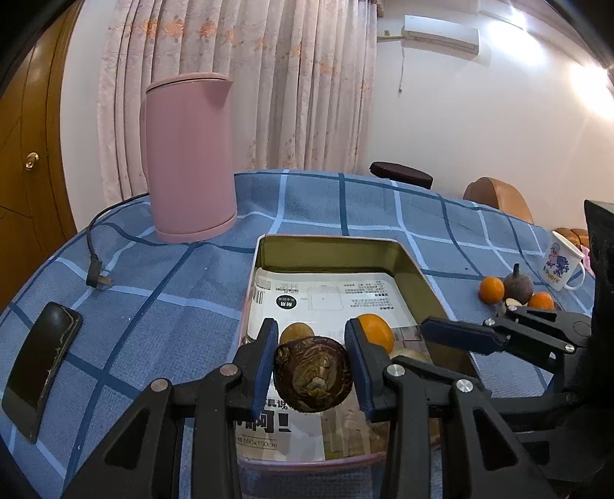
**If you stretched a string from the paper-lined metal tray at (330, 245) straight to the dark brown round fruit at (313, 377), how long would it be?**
About 166 mm

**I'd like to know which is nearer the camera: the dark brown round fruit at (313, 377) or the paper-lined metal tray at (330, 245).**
The dark brown round fruit

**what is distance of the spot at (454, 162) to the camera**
About 1999 mm

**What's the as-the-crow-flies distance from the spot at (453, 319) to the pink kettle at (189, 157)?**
About 356 mm

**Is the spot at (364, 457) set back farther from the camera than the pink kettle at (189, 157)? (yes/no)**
No

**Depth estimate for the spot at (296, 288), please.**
About 236 mm

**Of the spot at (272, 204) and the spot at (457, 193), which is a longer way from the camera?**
The spot at (457, 193)

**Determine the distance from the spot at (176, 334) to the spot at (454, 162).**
About 2725 mm

